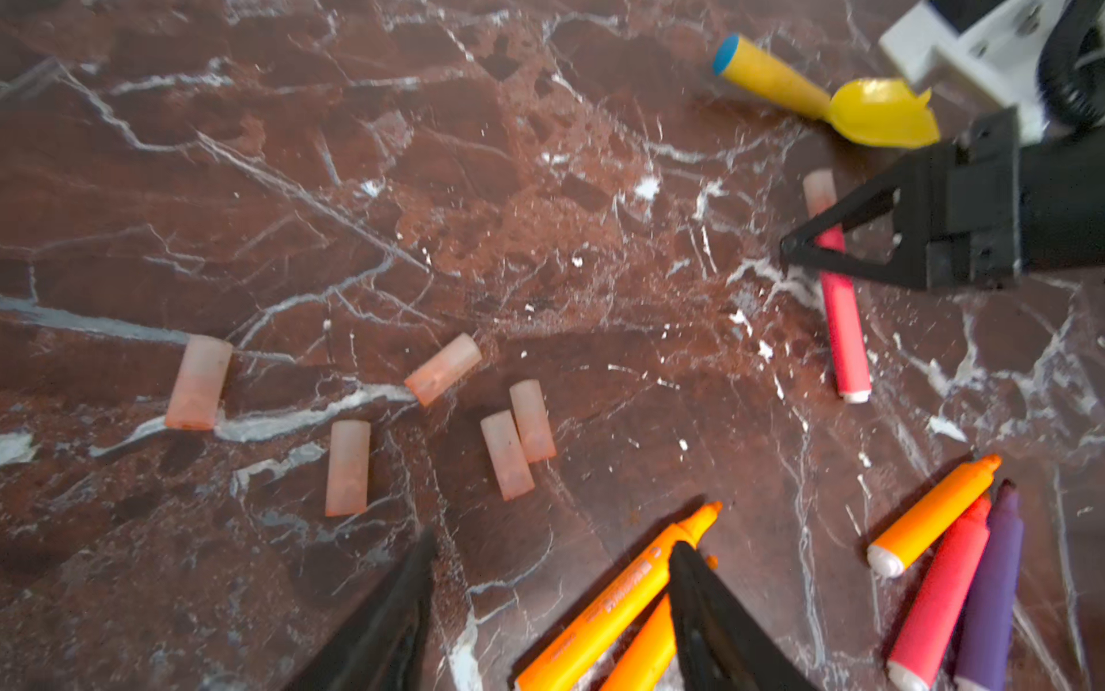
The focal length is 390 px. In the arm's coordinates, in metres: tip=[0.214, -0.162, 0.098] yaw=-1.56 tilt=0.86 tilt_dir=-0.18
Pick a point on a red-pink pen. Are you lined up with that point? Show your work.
Red-pink pen: pixel (844, 334)
Where the gripper would land if it went straight down: (504, 539)
Error right in the image ≈ 0.203 m
Error up in the image ≈ 0.103 m
Image right, in the arm's axes = (cos(yaw), sin(yaw)) = (cos(-1.56), sin(-1.56)) = (0.011, -1.000)
Image up, in the arm's axes = (-sin(yaw), cos(yaw)) = (1.000, 0.011)
Move = error right · image right + error up · image up = 0.203 · (0.011, -1.000) + 0.103 · (1.000, 0.011) = (0.105, -0.202) m
New position = tip + move = (0.214, -0.162) + (0.105, -0.202) = (0.319, -0.364) m
Length of the move = √(0.105² + (-0.202)²) = 0.228 m
Lined up (within 0.02 m)? 0.228 ≥ 0.02, so no
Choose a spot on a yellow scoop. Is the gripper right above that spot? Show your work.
Yellow scoop: pixel (838, 101)
Where the gripper would land if it went straight down: (504, 539)
Error right in the image ≈ 0.270 m
Error up in the image ≈ 0.310 m
Image right, in the arm's axes = (cos(yaw), sin(yaw)) = (cos(-1.56), sin(-1.56)) = (0.011, -1.000)
Image up, in the arm's axes = (-sin(yaw), cos(yaw)) = (1.000, 0.011)
Move = error right · image right + error up · image up = 0.270 · (0.011, -1.000) + 0.310 · (1.000, 0.011) = (0.313, -0.267) m
New position = tip + move = (0.214, -0.162) + (0.313, -0.267) = (0.527, -0.429) m
Length of the move = √(0.313² + (-0.267)²) = 0.411 m
Lined up (within 0.02 m)? 0.411 ≥ 0.02, so no
